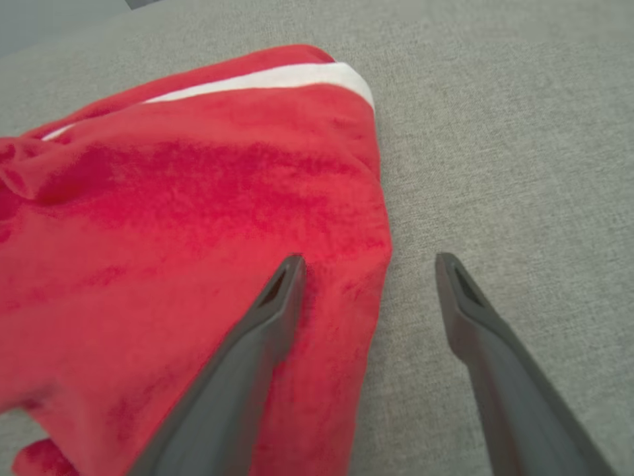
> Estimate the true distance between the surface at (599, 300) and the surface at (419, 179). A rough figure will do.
approximately 81 mm
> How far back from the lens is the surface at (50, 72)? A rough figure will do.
approximately 234 mm
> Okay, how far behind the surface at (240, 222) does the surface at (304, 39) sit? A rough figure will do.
approximately 53 mm
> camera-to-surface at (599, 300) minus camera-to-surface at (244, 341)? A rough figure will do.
approximately 25 mm
